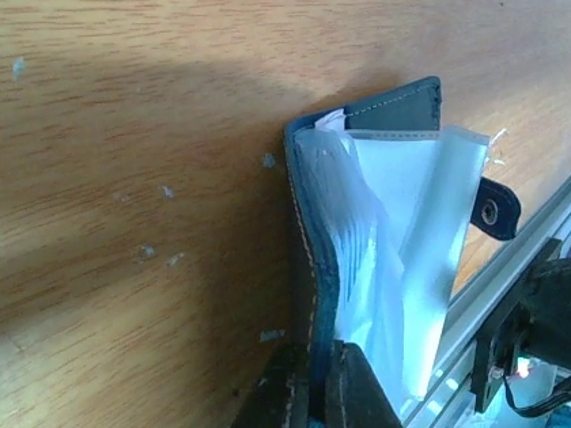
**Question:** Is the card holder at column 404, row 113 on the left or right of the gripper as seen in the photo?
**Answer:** From what I can see, right.

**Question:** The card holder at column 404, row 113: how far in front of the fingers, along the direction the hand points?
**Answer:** Around 0.107 meters to go.

